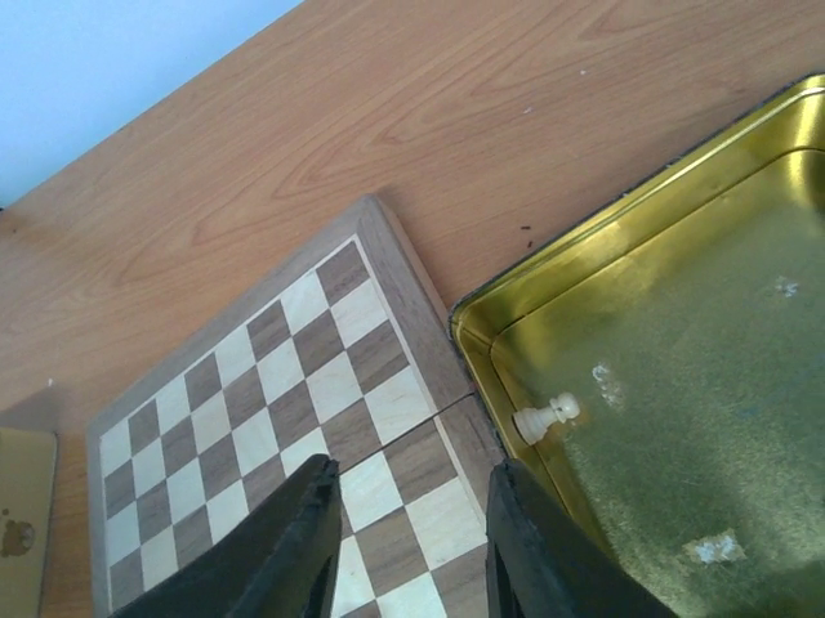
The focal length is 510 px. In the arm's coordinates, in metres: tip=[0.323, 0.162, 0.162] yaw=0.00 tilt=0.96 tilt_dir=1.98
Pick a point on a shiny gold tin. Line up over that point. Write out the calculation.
Shiny gold tin: pixel (672, 312)
Going straight down, the gripper lands at: (591, 490)
Gap right in the image ≈ 0.043 m
Gap up in the image ≈ 0.073 m
Image right, in the arm's axes = (cos(yaw), sin(yaw)) = (cos(0.00), sin(0.00)) = (1.000, 0.000)
Image up, in the arm's axes = (-sin(yaw), cos(yaw)) = (0.000, 1.000)
Move = gap right × image right + gap up × image up = 0.043 × (1.000, 0.000) + 0.073 × (0.000, 1.000) = (0.043, 0.073) m
Target = tip + move = (0.323, 0.162) + (0.043, 0.073) = (0.366, 0.235) m
Distance to move = √(0.043² + 0.073²) = 0.085 m
Lined up to begin with (within 0.02 m)? 0.085 ≥ 0.02, so no
